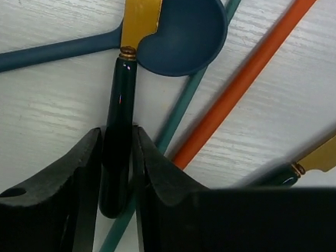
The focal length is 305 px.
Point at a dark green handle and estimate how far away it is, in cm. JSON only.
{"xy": [120, 93], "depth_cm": 13.7}
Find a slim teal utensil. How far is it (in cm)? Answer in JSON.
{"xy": [200, 74], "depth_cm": 14.2}
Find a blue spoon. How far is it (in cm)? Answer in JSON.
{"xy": [183, 35], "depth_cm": 13.0}
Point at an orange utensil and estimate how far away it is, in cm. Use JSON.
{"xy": [279, 38], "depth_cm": 13.7}
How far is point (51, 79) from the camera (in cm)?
14.6
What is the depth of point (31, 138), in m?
0.15
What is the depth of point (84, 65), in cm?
14.4
